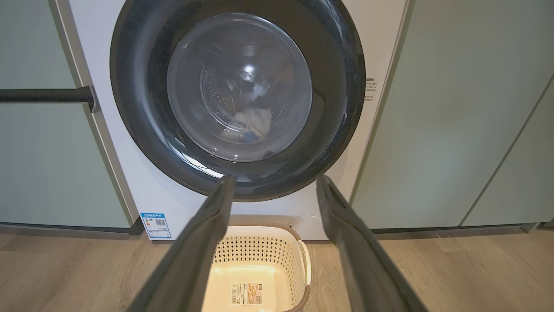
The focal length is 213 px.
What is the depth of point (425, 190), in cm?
59.0
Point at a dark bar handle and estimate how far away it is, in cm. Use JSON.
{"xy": [44, 94], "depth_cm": 42.2}
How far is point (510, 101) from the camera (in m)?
0.466
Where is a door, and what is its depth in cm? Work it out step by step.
Position in the image: (341, 86)
Edges: (116, 101), (362, 101)
Span in the image = 362 - 116 = 246 px
True span ~ 46.8 cm
Depth = focal length * true span / span in the image = 213 * 46.8 / 246 = 40.5 cm
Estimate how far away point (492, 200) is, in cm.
63.4
